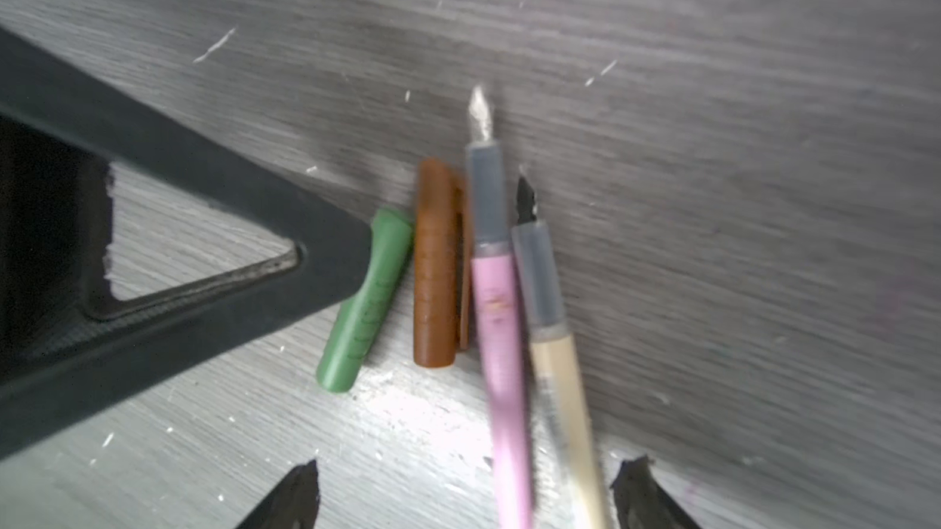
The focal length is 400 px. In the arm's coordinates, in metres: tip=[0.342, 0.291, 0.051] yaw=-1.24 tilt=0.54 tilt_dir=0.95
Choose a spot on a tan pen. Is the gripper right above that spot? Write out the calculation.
Tan pen: at (566, 409)
Where the gripper would land: (496, 435)
Offset right in the picture ≈ 0.020 m
Offset up in the picture ≈ 0.009 m
Picture right, in the arm's axes = (cos(yaw), sin(yaw)) = (cos(-1.24), sin(-1.24)) = (0.325, -0.946)
Picture up, in the arm's axes = (-sin(yaw), cos(yaw)) = (0.946, 0.325)
Move = offset right × picture right + offset up × picture up = 0.020 × (0.325, -0.946) + 0.009 × (0.946, 0.325) = (0.015, -0.016) m
Target = tip + move = (0.342, 0.291) + (0.015, -0.016) = (0.357, 0.275) m
Length of the move = √(0.015² + (-0.016)²) = 0.022 m
Lined up (within 0.02 m)? 0.022 ≥ 0.02, so no
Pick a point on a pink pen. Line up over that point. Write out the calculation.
Pink pen: at (503, 378)
Where the gripper would land: (496, 435)
Offset right in the picture ≈ 0.002 m
Offset up in the picture ≈ 0.016 m
Picture right, in the arm's axes = (cos(yaw), sin(yaw)) = (cos(-1.24), sin(-1.24)) = (0.325, -0.946)
Picture up, in the arm's axes = (-sin(yaw), cos(yaw)) = (0.946, 0.325)
Move = offset right × picture right + offset up × picture up = 0.002 × (0.325, -0.946) + 0.016 × (0.946, 0.325) = (0.016, 0.003) m
Target = tip + move = (0.342, 0.291) + (0.016, 0.003) = (0.358, 0.294) m
Length of the move = √(0.016² + 0.003²) = 0.016 m
Lined up already (within 0.02 m)? 0.016 < 0.02, so yes
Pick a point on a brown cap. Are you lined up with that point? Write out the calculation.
Brown cap: at (434, 265)
Where the gripper would land: (496, 435)
Offset right in the picture ≈ -0.018 m
Offset up in the picture ≈ 0.047 m
Picture right, in the arm's axes = (cos(yaw), sin(yaw)) = (cos(-1.24), sin(-1.24)) = (0.325, -0.946)
Picture up, in the arm's axes = (-sin(yaw), cos(yaw)) = (0.946, 0.325)
Move = offset right × picture right + offset up × picture up = -0.018 × (0.325, -0.946) + 0.047 × (0.946, 0.325) = (0.039, 0.032) m
Target = tip + move = (0.342, 0.291) + (0.039, 0.032) = (0.381, 0.323) m
Length of the move = √(0.039² + 0.032²) = 0.050 m
Lined up (within 0.02 m)? 0.050 ≥ 0.02, so no
